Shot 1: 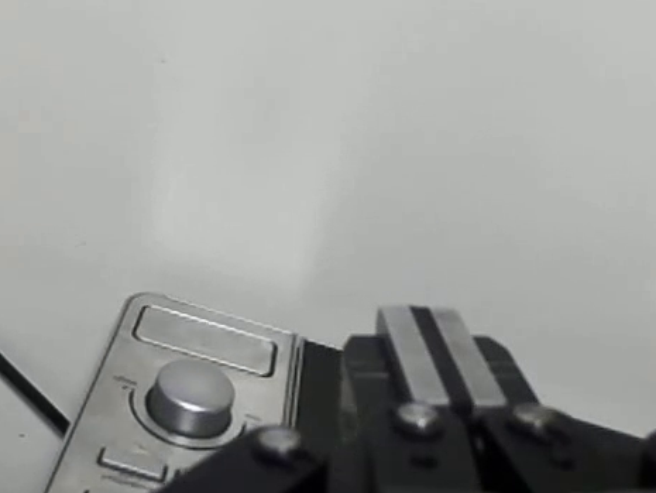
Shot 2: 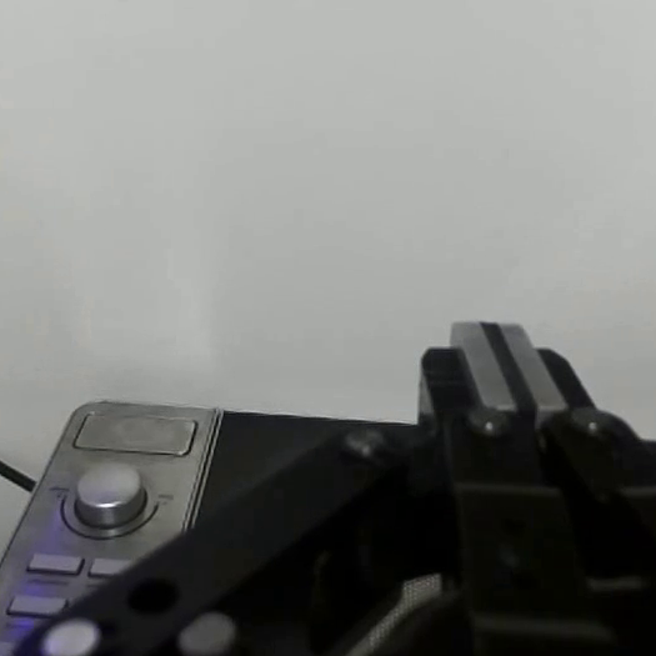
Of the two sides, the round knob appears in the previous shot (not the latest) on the left.
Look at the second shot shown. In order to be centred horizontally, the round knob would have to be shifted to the right.
